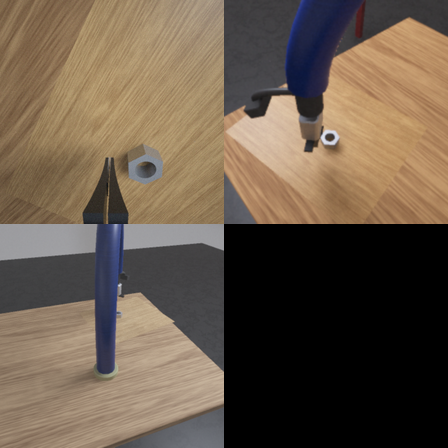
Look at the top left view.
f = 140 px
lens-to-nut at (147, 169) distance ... 0.174 metres
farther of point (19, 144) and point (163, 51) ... Point (19, 144)
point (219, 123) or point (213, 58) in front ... Point (213, 58)
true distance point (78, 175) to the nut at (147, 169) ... 0.093 metres
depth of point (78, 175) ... 0.193 metres
